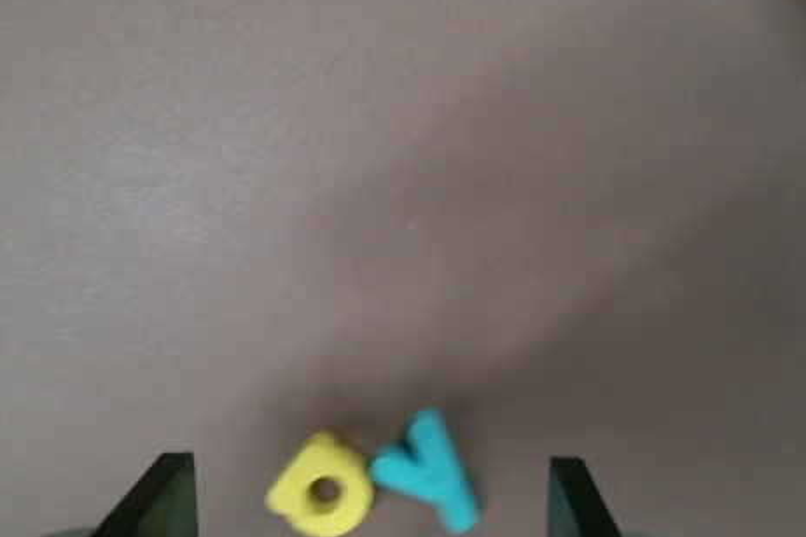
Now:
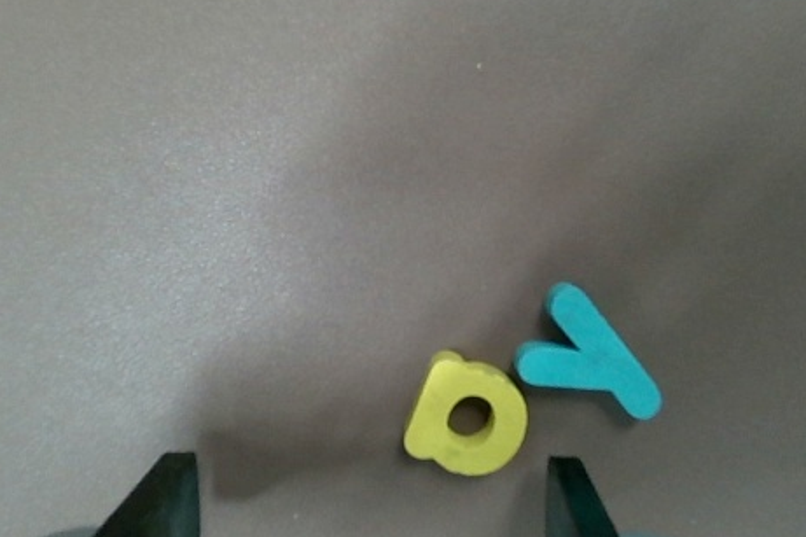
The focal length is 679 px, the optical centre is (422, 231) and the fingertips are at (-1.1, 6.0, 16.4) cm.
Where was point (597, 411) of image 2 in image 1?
[425, 516]
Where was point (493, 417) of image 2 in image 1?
[342, 497]
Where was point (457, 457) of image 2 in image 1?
[302, 520]
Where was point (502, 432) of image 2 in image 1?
[344, 512]
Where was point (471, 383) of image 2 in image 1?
[333, 467]
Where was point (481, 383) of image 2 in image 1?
[341, 469]
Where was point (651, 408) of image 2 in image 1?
[464, 525]
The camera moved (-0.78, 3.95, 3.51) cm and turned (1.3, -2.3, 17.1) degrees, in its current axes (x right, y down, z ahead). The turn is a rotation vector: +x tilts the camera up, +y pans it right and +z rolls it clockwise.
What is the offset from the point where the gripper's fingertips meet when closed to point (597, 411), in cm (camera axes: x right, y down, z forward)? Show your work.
Match in image 1: (425, 516)
Lens distortion: small
With the camera's turn undone = (425, 516) rotated by (-1.3, 2.3, -17.1) degrees = (539, 517)
Shift in y = 517 - 411 = 106 px
Pixels from centre = 517 - 231 = 286 px
Depth = (focal length * move down - pixels from centre * move ahead) / shift = (679 * 3.95 - 286 * 3.51) / 106 = (2682.05 - 1003.86) / 106 = 1678.19 / 106 = 15.8 cm
Right of the camera = (x - centre x) * depth / focal length = (597 - 422) * 15.8 / 679 = 4.1 cm
Down from the camera = (y - centre y) * depth / focal length = (411 - 231) * 15.8 / 679 = 4.2 cm
Offset = (right, down, depth) - fingertips = (4.1, 4.2, 15.8) - (-1.1, 6.0, 16.4) = (5.2, -1.8, -0.6) cm
Is that point where the fingertips would close? no
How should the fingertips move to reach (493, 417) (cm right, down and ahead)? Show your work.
Match in image 1: (342, 497)
Lens distortion: small
With the camera's turn undone = (342, 497) rotated by (-1.3, 2.3, -17.1) degrees = (453, 522)
Shift in y = 522 - 417 = 105 px
Pixels from centre = 522 - 231 = 291 px
Depth = (focal length * move down - pixels from centre * move ahead) / shift = (679 * 3.95 - 291 * 3.51) / 105 = (2682.05 - 1021.41) / 105 = 1660.64 / 105 = 15.8 cm
Right of the camera = (x - centre x) * depth / focal length = (493 - 422) * 15.8 / 679 = 1.7 cm
Down from the camera = (y - centre y) * depth / focal length = (417 - 231) * 15.8 / 679 = 4.3 cm
Offset = (right, down, depth) - fingertips = (1.7, 4.3, 15.8) - (-1.1, 6.0, 16.4) = (2.8, -1.7, -0.6) cm
Is that point where the fingertips would close? maybe
